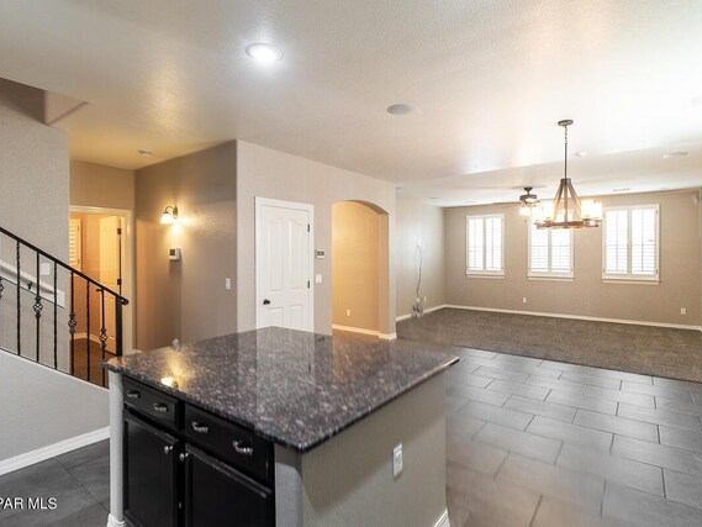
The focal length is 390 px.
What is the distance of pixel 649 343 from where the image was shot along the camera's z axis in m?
6.26

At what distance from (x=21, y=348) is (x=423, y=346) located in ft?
16.5

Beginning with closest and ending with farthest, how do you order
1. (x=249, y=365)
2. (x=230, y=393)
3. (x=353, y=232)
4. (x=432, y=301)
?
(x=230, y=393) → (x=249, y=365) → (x=353, y=232) → (x=432, y=301)

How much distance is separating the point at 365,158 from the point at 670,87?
304 centimetres

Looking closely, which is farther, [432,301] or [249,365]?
[432,301]

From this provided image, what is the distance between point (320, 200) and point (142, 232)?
254 cm

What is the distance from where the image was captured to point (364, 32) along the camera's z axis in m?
2.11

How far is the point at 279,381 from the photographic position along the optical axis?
1714 mm

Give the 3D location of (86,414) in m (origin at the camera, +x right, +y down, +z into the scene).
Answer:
(-2.12, 1.21, 3.19)

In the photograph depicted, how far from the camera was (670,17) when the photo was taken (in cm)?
193

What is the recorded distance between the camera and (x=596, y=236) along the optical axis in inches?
325

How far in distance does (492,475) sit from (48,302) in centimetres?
431

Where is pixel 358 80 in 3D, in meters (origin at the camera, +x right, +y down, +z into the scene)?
(0.05, -1.27, 2.70)

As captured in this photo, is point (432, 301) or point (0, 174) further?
point (432, 301)

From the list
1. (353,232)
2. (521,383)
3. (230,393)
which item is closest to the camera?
(230,393)

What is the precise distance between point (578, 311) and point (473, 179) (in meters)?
4.48

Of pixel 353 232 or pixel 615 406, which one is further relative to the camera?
pixel 353 232

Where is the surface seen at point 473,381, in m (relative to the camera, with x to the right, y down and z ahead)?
(1.46, 1.41, 4.55)

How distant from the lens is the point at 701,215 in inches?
275

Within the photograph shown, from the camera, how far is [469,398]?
13.3 feet

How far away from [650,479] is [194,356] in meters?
3.05

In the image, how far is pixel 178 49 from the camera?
2314 millimetres

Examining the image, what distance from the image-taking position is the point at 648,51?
226 cm
